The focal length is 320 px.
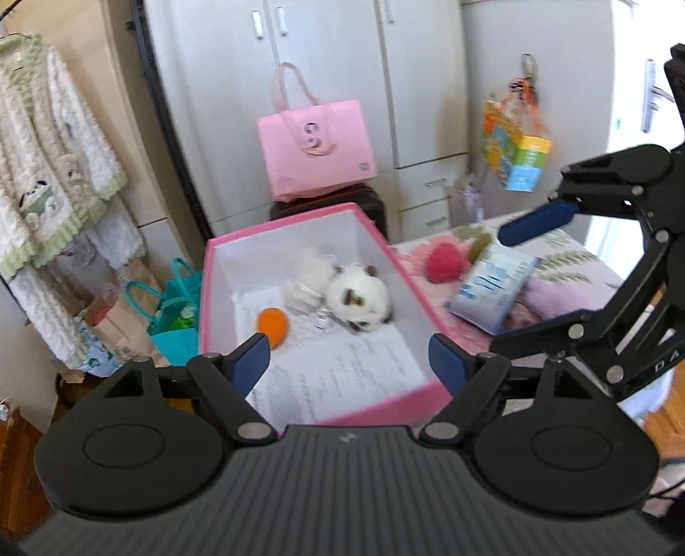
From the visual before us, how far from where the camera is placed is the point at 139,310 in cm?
87.0

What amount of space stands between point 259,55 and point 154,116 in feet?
1.644

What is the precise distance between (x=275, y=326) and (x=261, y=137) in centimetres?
67.7

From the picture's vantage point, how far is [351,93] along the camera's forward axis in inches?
36.81

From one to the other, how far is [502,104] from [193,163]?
3.250 ft

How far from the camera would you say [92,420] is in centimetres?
4.9

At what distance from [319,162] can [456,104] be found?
0.616 meters

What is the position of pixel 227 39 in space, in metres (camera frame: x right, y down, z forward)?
(-0.342, -0.653, 0.715)

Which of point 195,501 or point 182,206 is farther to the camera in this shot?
point 182,206

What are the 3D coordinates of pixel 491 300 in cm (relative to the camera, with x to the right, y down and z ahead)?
(17.7, 4.5, 35.8)

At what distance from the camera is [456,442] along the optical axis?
5.5 cm

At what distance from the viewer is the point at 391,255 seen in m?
0.335

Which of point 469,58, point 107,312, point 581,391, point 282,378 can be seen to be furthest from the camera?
point 469,58

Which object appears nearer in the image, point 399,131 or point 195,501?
point 195,501

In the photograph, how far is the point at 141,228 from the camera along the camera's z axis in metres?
1.037

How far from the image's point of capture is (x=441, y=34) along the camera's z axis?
0.887 m

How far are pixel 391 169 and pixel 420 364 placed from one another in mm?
941

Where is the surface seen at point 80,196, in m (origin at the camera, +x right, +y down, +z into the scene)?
(-0.763, -0.192, 0.669)

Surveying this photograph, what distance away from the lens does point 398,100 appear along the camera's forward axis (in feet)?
3.273

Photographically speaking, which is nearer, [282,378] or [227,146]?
[282,378]

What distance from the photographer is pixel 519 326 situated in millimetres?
334

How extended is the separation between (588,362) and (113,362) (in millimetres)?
1332

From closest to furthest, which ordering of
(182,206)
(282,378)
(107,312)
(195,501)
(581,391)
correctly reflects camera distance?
(195,501) → (581,391) → (282,378) → (107,312) → (182,206)
